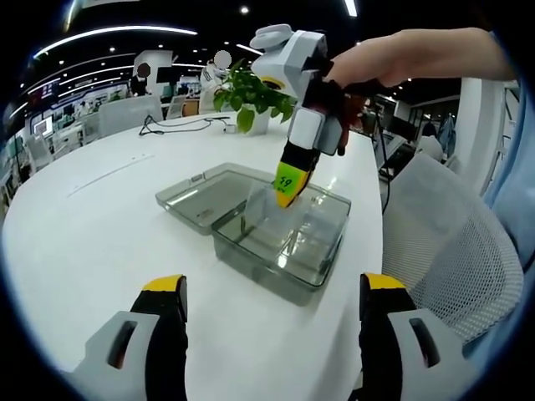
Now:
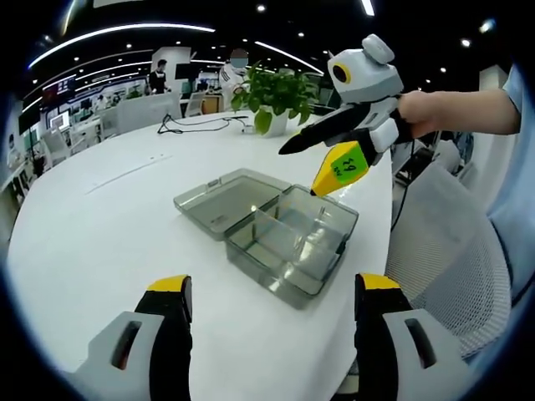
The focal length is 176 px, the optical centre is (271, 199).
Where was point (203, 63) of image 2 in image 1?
[184, 67]
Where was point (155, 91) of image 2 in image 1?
[137, 95]
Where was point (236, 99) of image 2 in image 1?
[218, 99]
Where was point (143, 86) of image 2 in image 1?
[124, 91]
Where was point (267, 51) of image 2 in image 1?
[248, 52]
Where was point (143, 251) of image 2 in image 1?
[125, 252]
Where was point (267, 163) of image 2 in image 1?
[252, 157]
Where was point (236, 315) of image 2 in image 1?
[231, 315]
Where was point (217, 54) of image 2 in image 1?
[198, 58]
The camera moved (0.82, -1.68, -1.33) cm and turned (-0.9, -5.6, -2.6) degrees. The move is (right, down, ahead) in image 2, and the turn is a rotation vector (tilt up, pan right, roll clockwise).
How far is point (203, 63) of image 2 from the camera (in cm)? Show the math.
Same point in image 1: (184, 67)
Lens distortion: too large to triangulate
Estimated depth ≈ 359.1 cm
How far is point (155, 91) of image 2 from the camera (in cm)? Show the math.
Same point in image 1: (137, 95)
Lens distortion: too large to triangulate
Estimated depth ≈ 248.0 cm
